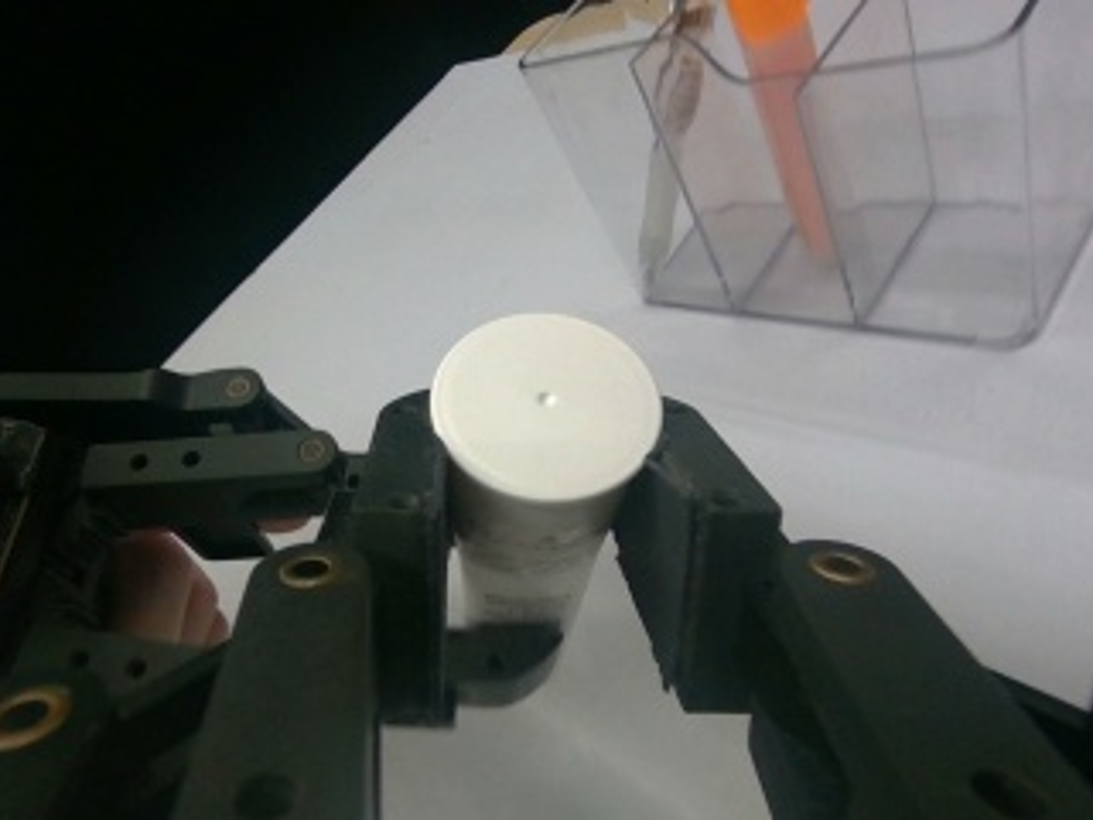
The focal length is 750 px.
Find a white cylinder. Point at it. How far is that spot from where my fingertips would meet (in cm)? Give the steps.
Where the fingertips would meet: at (528, 452), depth ~ 11.2 cm
White cylinder: at (544, 391), depth ~ 8.9 cm
Forward = object depth - fingertip depth = 8.9 - 11.2 = -2.3 cm
Right of the fingertips ~ 0.0 cm
Down from the fingertips ~ -0.9 cm
Distance = sqrt(forward**2 + right**2 + down**2) = sqrt((-2.3)**2 + 0.0**2 + (-0.9)**2) = 2.5 cm
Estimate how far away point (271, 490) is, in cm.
14.6
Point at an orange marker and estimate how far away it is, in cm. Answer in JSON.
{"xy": [759, 35], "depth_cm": 20.1}
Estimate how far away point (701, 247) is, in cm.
23.7
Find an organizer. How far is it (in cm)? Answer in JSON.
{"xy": [947, 93], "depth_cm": 15.0}
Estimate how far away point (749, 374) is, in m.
0.234
